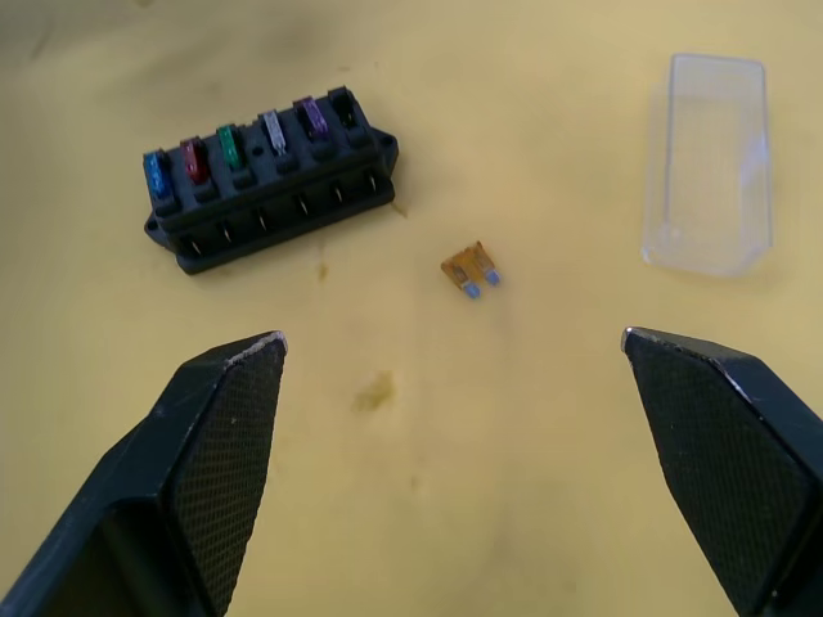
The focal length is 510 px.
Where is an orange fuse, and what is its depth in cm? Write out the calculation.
Pixel: (470, 269)
Opposite edges: (454, 283), (491, 258)
Size in pixels = √((491 − 454)² + (283 − 258)²) = 45 px
Physical size ≈ 1.8 cm
Depth = focal length × physical size ÷ size in pixels = 510 × 1.8 ÷ 45 = 20.4 cm
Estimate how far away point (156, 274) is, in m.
0.208
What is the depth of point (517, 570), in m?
0.140
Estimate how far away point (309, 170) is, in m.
0.190
